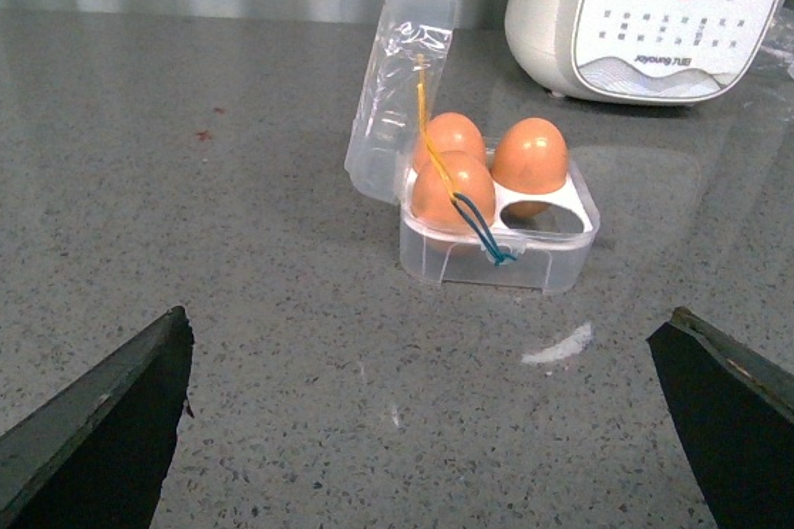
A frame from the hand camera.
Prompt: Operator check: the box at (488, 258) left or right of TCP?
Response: right

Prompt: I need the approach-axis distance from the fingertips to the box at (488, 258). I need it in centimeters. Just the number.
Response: 14.3

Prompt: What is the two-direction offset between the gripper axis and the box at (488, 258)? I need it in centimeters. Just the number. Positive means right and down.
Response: (4.6, 8.4)

